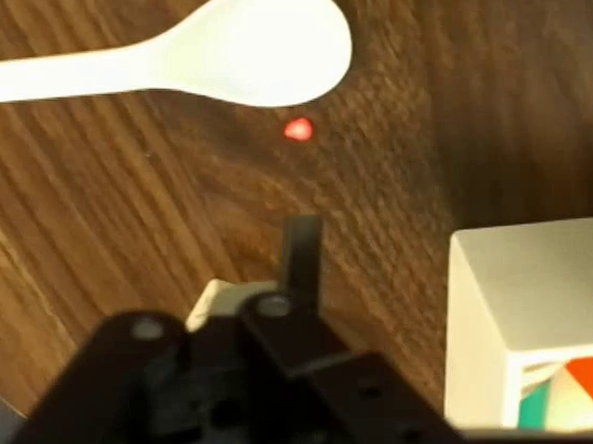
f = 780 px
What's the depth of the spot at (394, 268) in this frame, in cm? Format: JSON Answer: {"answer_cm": 27.3}
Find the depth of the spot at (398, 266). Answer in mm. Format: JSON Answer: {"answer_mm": 272}
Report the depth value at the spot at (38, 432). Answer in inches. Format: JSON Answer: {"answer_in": 3.8}
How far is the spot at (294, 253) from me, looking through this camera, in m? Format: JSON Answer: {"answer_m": 0.143}
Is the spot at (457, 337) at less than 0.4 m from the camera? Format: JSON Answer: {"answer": true}
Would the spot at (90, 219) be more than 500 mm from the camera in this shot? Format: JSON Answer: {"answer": false}
